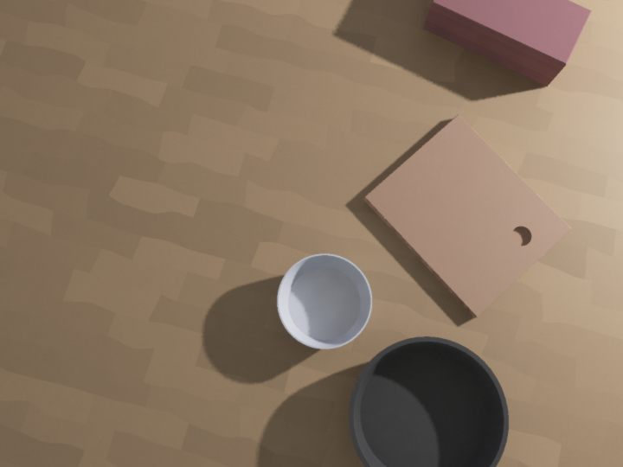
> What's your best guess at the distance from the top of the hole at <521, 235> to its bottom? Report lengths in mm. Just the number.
4
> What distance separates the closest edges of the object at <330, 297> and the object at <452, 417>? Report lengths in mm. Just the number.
18
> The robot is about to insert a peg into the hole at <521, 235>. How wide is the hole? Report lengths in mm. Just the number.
15
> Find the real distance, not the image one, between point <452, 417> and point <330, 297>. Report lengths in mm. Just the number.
119
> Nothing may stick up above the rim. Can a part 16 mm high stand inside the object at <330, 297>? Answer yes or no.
yes
